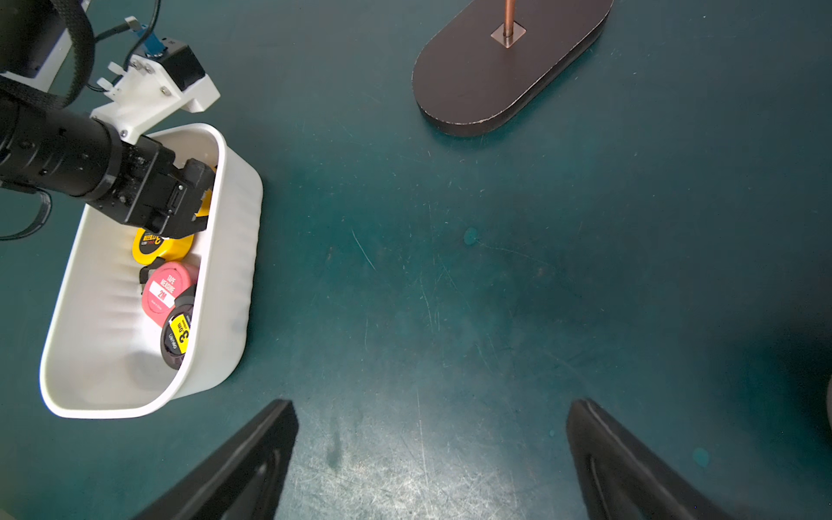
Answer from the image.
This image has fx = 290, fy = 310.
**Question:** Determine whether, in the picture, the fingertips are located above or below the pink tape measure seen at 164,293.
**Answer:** Below

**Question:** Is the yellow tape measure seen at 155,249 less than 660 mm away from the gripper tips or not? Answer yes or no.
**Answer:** Yes

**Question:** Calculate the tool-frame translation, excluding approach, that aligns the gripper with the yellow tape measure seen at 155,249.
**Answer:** Left by 291 mm; down by 48 mm

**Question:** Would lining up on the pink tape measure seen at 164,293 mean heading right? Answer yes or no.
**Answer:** No

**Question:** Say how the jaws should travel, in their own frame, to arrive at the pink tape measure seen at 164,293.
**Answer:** Left by 267 mm; down by 79 mm; forward by 185 mm

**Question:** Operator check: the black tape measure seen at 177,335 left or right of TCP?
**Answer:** Left

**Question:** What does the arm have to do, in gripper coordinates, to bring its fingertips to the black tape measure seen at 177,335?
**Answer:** Left by 226 mm; down by 93 mm; forward by 142 mm

